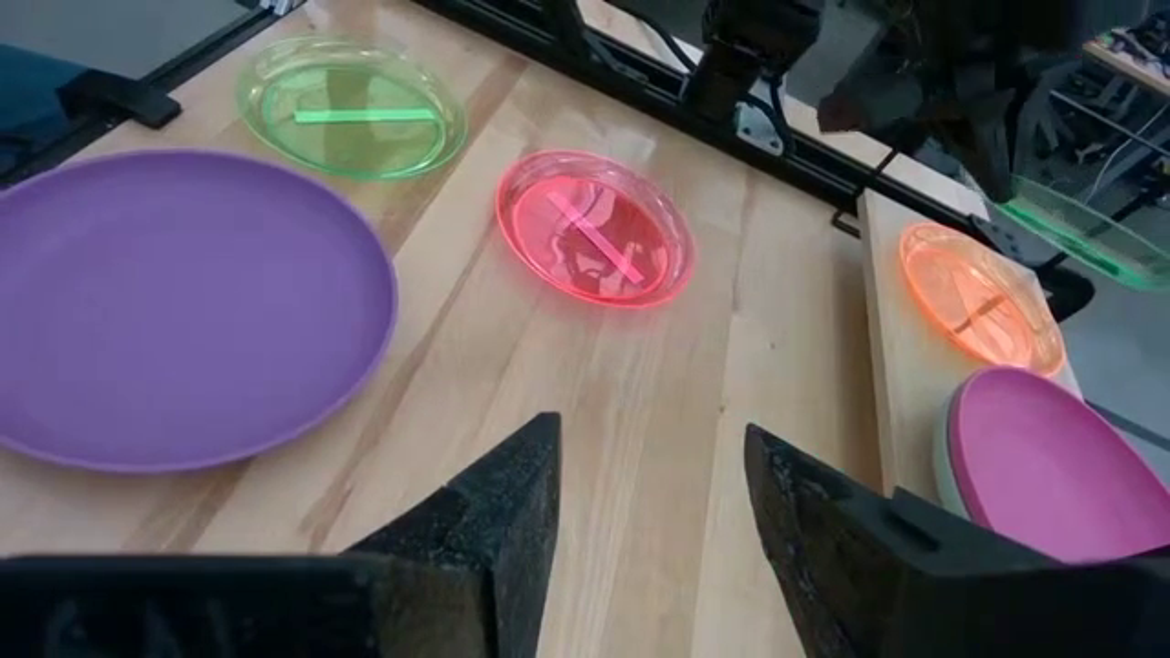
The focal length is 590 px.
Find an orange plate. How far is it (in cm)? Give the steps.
Location: (980, 298)
Opposite edges: (900, 260), (1065, 350)
Apparent size = sqrt((1065 - 900)^2 + (350 - 260)^2) = 188 px
True size: about 15.4 cm
Depth = focal length * true size / apparent size = 590 * 15.4 / 188 = 48.3 cm
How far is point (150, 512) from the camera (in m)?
0.252
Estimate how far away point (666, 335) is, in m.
0.412
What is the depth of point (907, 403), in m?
0.388
